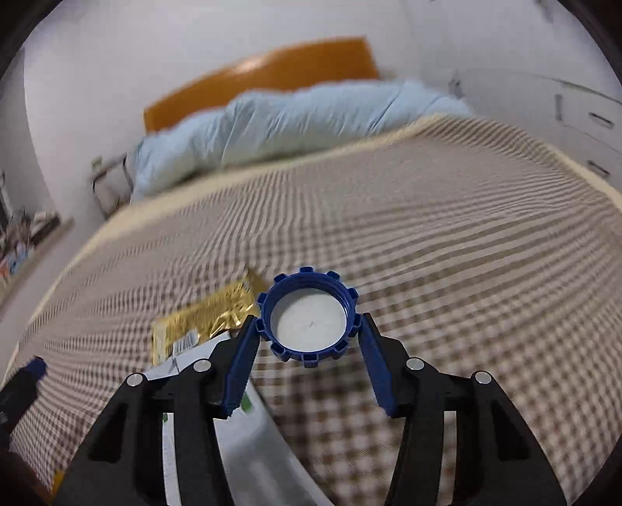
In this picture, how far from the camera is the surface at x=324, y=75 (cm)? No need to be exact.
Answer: 128
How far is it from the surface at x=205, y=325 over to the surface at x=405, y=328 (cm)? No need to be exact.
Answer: 16
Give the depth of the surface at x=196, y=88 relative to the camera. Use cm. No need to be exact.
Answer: 124
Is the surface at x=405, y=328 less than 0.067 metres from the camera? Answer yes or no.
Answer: no
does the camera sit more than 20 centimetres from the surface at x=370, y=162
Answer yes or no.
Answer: yes
